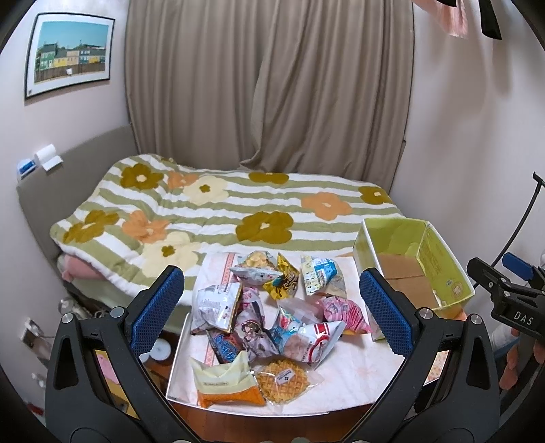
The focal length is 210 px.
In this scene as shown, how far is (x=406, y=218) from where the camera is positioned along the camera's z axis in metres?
0.549

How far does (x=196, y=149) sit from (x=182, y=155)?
0.153 meters

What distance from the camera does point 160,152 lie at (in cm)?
154.1

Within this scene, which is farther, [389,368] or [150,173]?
[150,173]

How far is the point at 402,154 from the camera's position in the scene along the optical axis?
4.477 feet

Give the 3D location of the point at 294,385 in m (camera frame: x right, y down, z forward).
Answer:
(0.039, 0.306, 0.268)

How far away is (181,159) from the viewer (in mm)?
1636

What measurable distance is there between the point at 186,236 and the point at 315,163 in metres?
1.120

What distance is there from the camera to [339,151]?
1508 millimetres

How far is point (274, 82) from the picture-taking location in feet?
4.003

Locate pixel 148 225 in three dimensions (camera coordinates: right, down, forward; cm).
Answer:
(-60.9, 8.1, 90.9)

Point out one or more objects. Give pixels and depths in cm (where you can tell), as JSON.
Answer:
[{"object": "round waffle", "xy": [282, 378], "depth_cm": 27.7}, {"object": "small table", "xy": [343, 385]}, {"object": "orange-bottomed pouch", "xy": [226, 385], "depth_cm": 23.2}, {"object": "red-and-white bag", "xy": [314, 344], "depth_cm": 29.0}, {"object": "pink striped bag", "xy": [343, 314], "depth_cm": 34.2}]

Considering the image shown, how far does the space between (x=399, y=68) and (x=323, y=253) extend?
56.76 inches

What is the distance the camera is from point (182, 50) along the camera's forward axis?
1109mm

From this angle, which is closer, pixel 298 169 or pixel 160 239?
pixel 160 239

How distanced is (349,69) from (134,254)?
1661 millimetres

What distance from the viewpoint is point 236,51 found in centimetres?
113.2

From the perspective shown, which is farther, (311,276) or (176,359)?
(311,276)
